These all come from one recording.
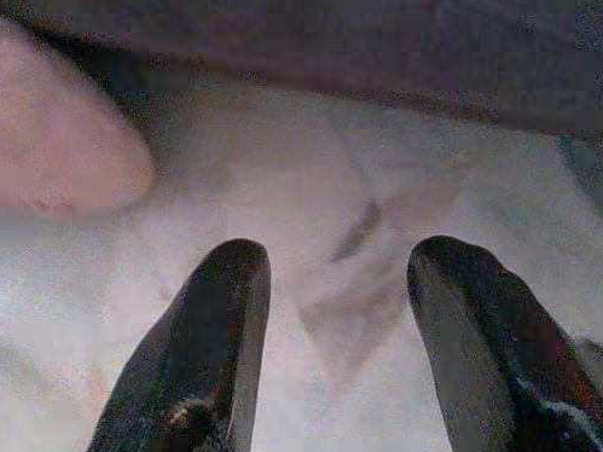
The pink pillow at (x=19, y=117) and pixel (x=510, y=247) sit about 577 millimetres from each other.
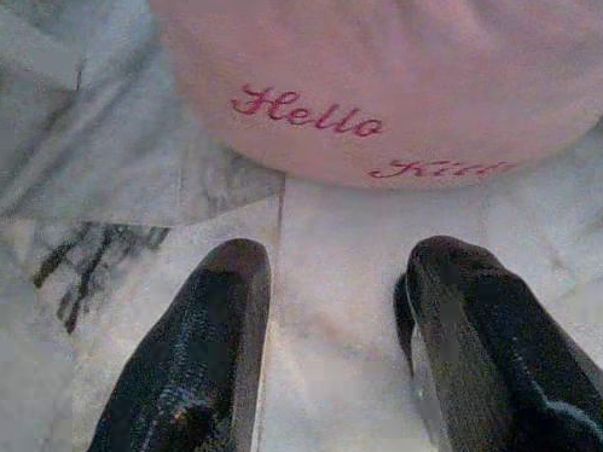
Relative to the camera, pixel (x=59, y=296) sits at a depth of 681 millimetres.
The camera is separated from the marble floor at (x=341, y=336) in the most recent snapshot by 631 millimetres.
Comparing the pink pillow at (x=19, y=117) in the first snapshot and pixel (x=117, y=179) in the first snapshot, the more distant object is pixel (x=117, y=179) in the first snapshot.
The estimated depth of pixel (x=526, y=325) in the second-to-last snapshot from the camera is 65 millimetres.
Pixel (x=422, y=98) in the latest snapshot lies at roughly 387 millimetres from the camera.
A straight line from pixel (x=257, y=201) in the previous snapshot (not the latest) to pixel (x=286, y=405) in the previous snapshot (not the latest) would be 278 millimetres long.
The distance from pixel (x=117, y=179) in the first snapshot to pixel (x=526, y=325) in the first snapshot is 621 millimetres.
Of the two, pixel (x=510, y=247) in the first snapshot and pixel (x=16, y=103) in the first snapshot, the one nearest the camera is pixel (x=16, y=103) in the first snapshot.
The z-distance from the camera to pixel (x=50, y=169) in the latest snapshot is 696 millimetres.
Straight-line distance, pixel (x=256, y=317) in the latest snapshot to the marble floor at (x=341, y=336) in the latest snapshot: 566 millimetres.
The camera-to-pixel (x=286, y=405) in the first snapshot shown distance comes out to 646 millimetres.
